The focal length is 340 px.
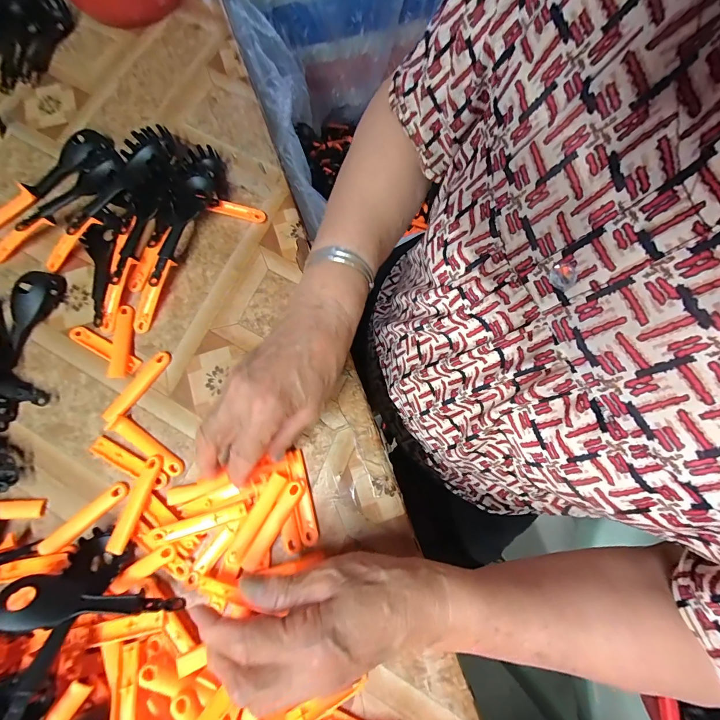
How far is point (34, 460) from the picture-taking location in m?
0.305

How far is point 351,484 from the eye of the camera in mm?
298

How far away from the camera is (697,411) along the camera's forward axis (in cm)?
14.8

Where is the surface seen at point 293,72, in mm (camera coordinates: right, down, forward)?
(-158, -681, 813)

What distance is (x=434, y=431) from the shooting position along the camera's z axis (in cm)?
32.6

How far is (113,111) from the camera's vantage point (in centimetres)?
41.3

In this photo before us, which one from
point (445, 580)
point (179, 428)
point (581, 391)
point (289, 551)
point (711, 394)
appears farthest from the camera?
point (179, 428)

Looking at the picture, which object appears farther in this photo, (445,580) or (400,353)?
(400,353)

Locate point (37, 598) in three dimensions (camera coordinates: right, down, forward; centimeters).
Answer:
(-22.7, 16.7, 24.1)

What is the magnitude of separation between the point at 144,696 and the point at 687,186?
0.423 meters

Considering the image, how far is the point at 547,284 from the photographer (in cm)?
18.6

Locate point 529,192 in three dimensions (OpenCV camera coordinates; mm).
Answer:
(91, -89, 183)

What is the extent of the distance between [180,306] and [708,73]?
0.379 m

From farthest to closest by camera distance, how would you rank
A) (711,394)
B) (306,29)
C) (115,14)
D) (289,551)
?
1. (306,29)
2. (115,14)
3. (289,551)
4. (711,394)

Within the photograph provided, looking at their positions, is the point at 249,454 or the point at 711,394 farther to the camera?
the point at 249,454

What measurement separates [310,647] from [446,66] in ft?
1.243

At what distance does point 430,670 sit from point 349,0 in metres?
1.417

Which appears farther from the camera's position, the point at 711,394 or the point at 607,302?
the point at 607,302

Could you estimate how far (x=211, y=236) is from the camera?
1.190ft

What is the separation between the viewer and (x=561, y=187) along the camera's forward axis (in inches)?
6.73

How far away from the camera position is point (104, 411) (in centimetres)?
31.2

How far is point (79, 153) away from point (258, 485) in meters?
0.409

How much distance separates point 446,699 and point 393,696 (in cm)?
3.9
